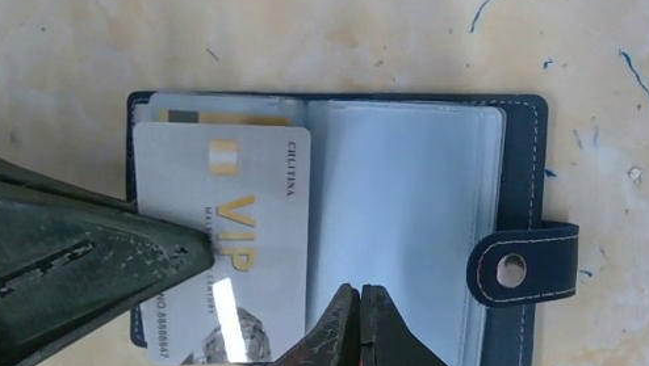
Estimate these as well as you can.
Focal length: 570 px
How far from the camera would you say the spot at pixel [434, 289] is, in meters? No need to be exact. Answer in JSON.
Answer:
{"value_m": 0.18}
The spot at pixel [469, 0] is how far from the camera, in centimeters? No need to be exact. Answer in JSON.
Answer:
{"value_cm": 19}
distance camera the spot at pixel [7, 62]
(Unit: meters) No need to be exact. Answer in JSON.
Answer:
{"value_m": 0.27}
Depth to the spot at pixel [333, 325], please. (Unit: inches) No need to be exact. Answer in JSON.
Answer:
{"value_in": 4}
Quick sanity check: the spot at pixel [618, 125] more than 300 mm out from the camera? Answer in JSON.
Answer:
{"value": false}
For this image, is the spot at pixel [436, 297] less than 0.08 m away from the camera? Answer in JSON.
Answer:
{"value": false}
